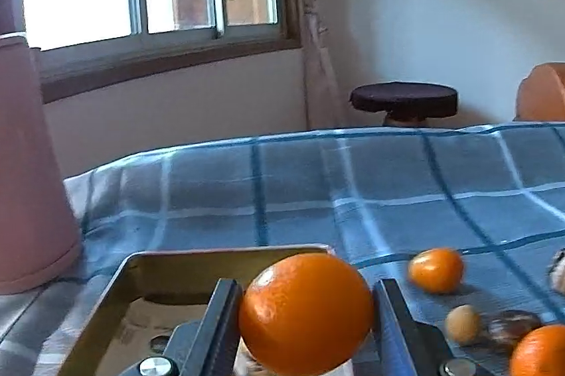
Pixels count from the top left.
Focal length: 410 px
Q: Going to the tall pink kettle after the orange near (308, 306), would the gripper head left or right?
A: Left
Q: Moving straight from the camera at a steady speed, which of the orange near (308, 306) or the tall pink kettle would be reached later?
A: The tall pink kettle
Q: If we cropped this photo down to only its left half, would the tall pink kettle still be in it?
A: Yes
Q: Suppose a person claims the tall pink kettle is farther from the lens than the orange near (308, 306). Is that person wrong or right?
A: Right
